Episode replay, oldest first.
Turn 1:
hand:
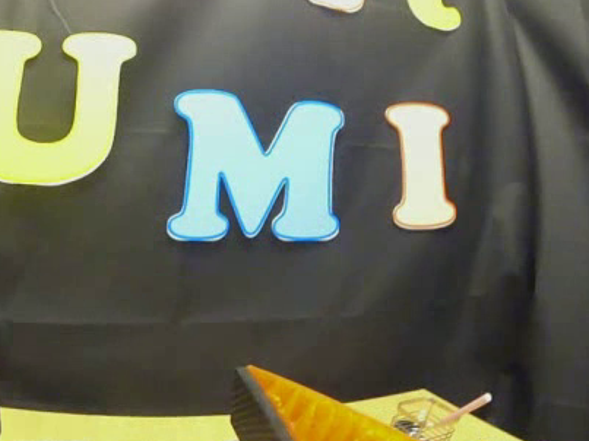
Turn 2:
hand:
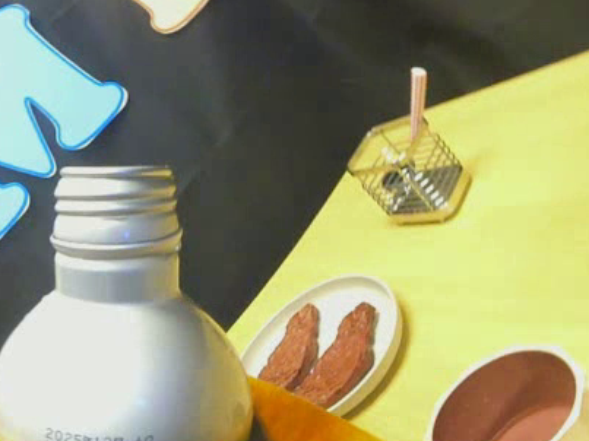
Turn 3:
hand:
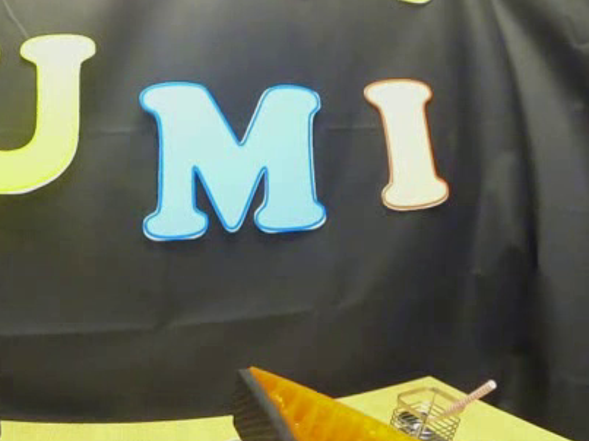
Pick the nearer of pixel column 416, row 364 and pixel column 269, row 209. Pixel column 269, row 209.
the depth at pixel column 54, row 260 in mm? 661 mm.
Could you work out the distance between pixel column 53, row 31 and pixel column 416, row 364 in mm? 1006 mm.
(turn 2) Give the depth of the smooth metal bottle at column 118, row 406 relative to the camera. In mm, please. 82 mm.
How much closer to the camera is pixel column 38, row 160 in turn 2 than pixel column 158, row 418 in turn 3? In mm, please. 158 mm.
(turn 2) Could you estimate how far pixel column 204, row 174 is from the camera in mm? 689 mm.
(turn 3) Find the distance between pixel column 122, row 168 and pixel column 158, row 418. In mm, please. 486 mm.
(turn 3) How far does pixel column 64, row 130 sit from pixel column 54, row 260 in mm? 236 mm.
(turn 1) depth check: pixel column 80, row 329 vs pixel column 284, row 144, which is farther Pixel column 284, row 144.
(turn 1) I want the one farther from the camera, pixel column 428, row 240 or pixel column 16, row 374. Pixel column 428, row 240.
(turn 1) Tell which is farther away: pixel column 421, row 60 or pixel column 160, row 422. Pixel column 421, row 60.
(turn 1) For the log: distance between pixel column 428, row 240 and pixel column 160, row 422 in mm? 665 mm.
